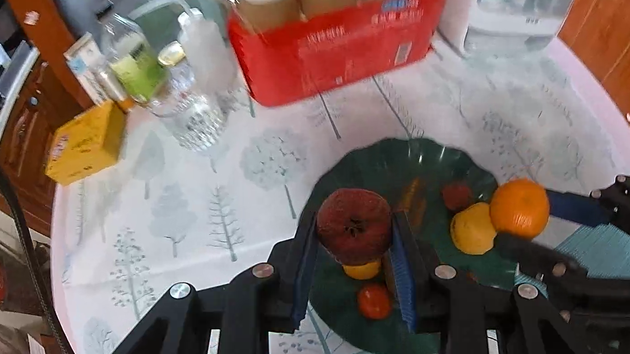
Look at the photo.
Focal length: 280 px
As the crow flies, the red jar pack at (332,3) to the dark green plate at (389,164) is 7.4 inches.
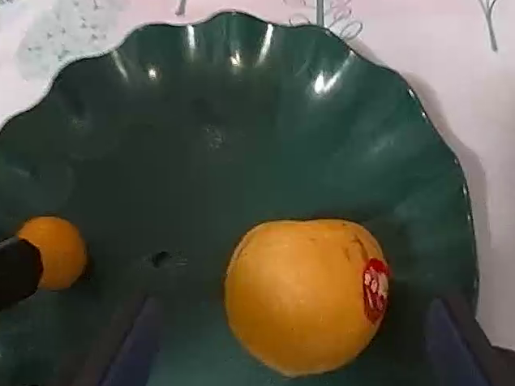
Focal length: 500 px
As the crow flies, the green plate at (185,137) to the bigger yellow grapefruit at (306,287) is 4.5 inches.
